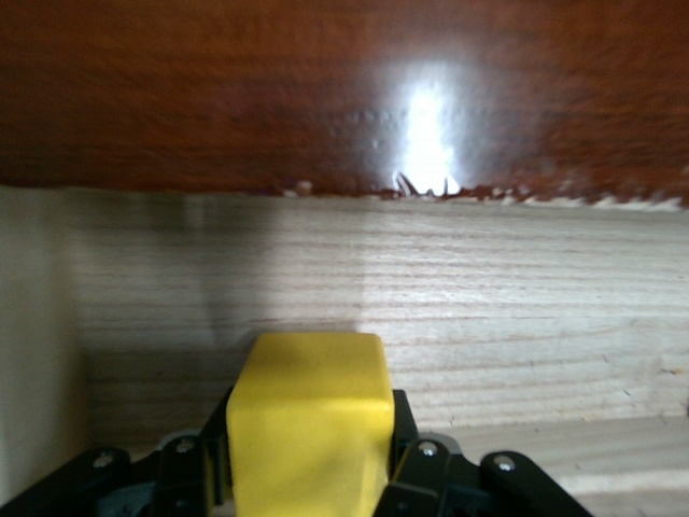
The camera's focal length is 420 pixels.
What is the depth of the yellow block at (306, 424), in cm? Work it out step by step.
True size ≈ 4.7 cm
Endpoints: (226, 424), (393, 424)
Size in the image = 393 - 226 = 167 px
Distance from the camera = focal length × true size / size in the image = 420 × 4.7 / 167 = 11.8 cm
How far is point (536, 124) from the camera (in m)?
0.09
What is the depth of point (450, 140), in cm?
8.8
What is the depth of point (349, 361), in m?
0.14
